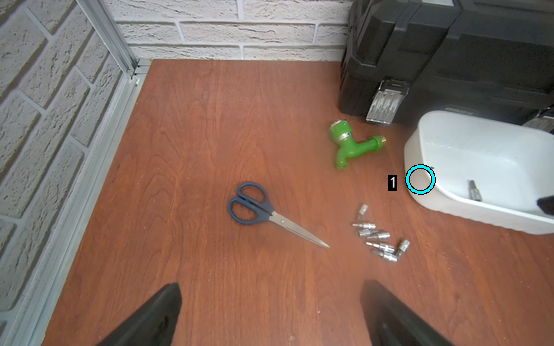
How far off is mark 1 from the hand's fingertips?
31.0 cm
